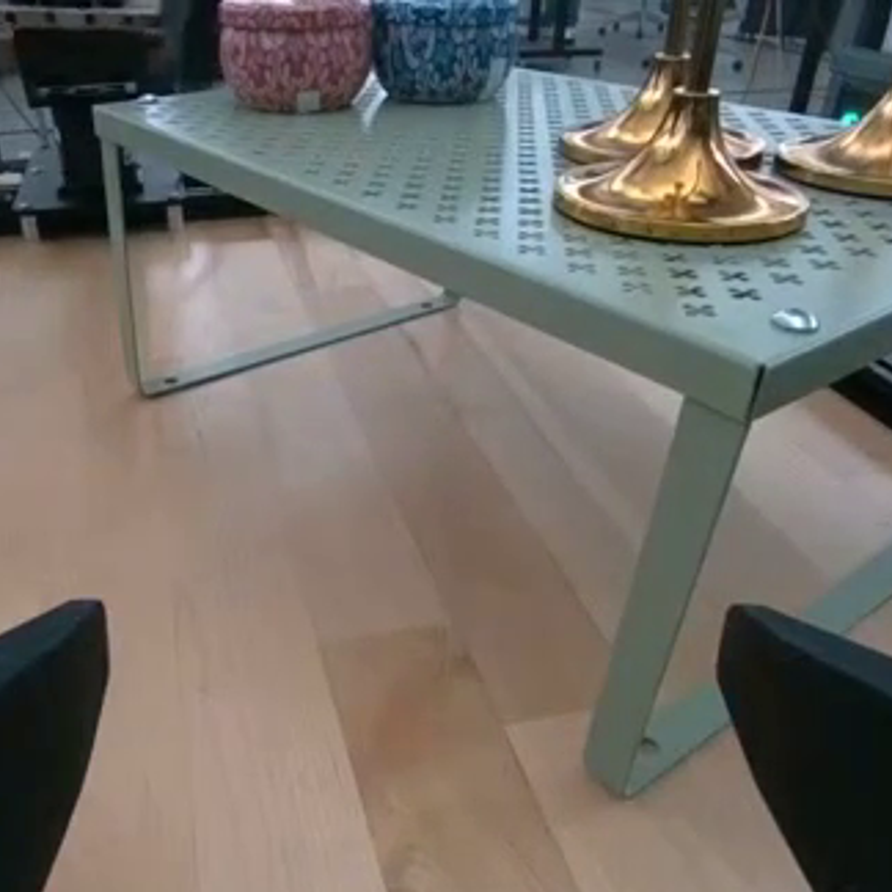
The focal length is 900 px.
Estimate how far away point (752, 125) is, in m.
0.330
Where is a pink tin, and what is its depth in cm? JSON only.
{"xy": [268, 64], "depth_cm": 35.4}
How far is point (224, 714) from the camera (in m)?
0.274
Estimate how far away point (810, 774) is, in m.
0.089
